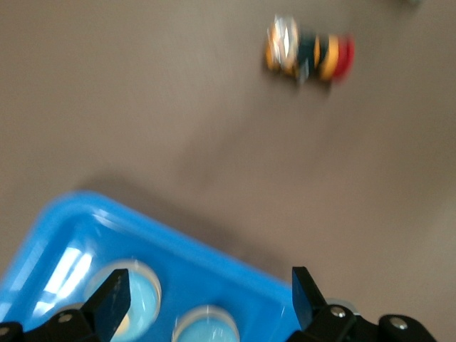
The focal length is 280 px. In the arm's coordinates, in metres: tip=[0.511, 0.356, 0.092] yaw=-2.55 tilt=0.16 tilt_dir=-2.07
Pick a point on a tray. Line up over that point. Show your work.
Tray: at (78, 228)
Spot straight below the gripper: (202, 230)
Offset right in the picture ≈ -0.106 m
Offset up in the picture ≈ 0.010 m
Picture right, in the arm's axes = (cos(yaw), sin(yaw)) = (cos(-2.55), sin(-2.55)) = (-0.830, -0.558)
Picture up, in the arm's axes = (-sin(yaw), cos(yaw)) = (0.558, -0.830)
Move = offset right * picture right + offset up * picture up = -0.106 * (-0.830, -0.558) + 0.010 * (0.558, -0.830) = (0.094, 0.051) m
New position = tip + move = (0.511, 0.356) + (0.094, 0.051) = (0.605, 0.407) m
Length of the move = sqrt(0.094^2 + 0.051^2) = 0.107 m
Lined up already (within 0.02 m)? 0.107 >= 0.02, so no
